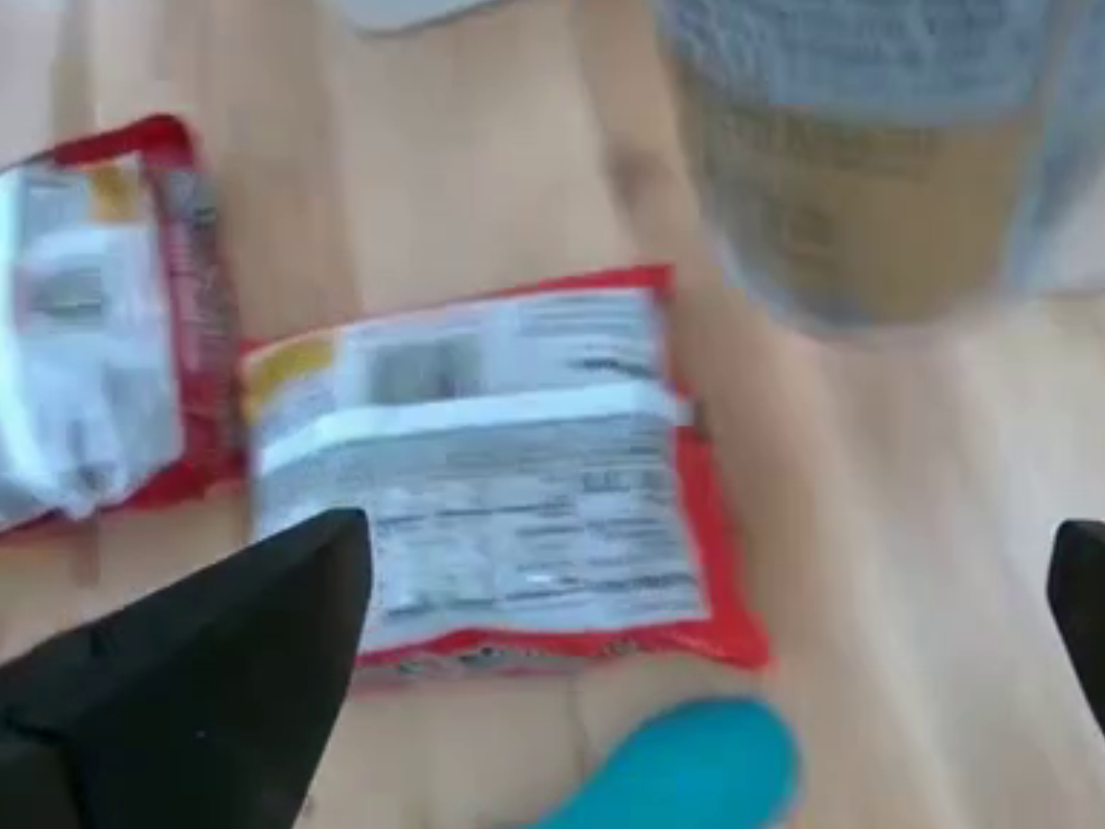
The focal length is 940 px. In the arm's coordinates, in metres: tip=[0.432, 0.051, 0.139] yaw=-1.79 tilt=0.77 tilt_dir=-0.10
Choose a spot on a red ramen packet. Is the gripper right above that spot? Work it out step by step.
Red ramen packet: at (479, 418)
Where the gripper would land: (738, 686)
Offset right in the picture ≈ -0.062 m
Offset up in the picture ≈ 0.062 m
Picture right, in the arm's axes = (cos(yaw), sin(yaw)) = (cos(-1.79), sin(-1.79)) = (-0.217, -0.976)
Picture up, in the arm's axes = (-sin(yaw), cos(yaw)) = (0.976, -0.217)
Move = offset right × picture right + offset up × picture up = -0.062 × (-0.217, -0.976) + 0.062 × (0.976, -0.217) = (0.074, 0.047) m
Goal = tip + move = (0.432, 0.051) + (0.074, 0.047) = (0.506, 0.098) m
Distance to move = √(0.074² + 0.047²) = 0.088 m
Lined up (within 0.02 m)? 0.088 ≥ 0.02, so no
